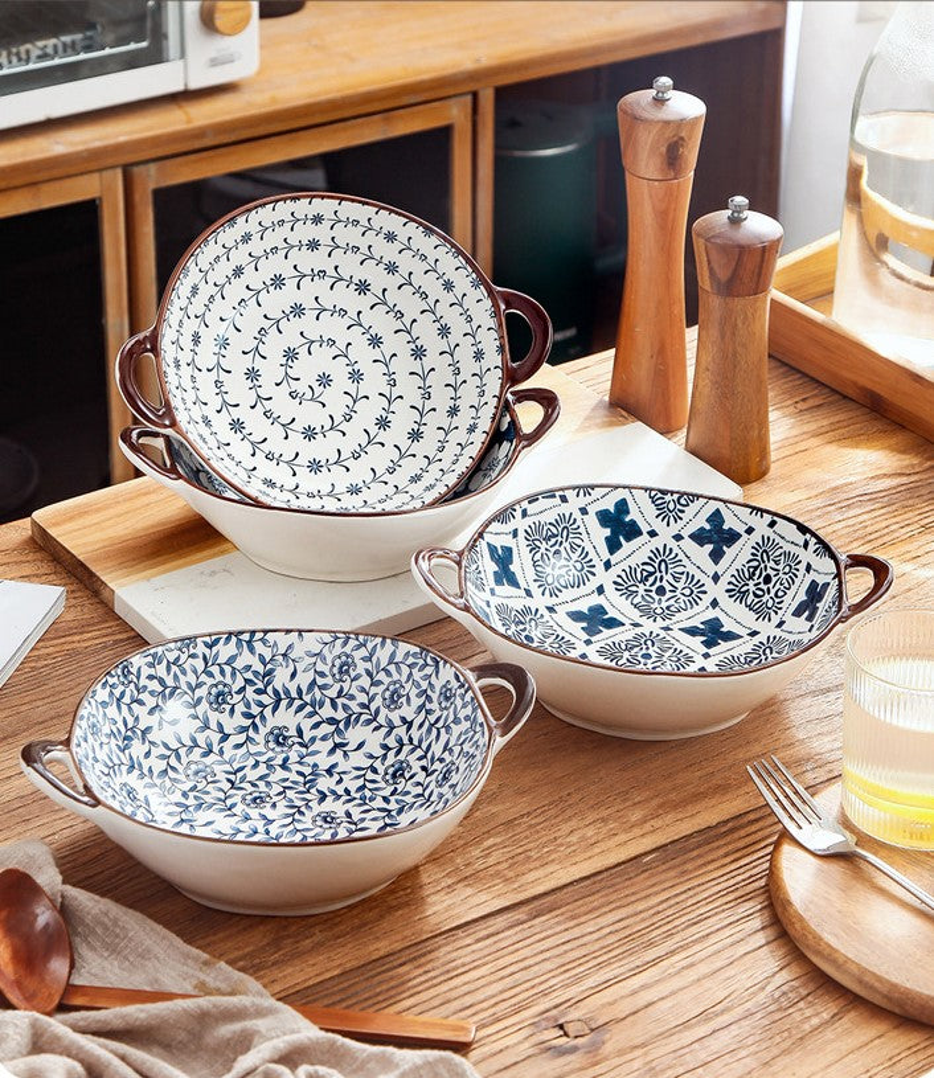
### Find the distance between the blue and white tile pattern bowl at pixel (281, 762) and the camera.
1.278 m

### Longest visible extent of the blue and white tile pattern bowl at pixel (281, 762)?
0.250 m

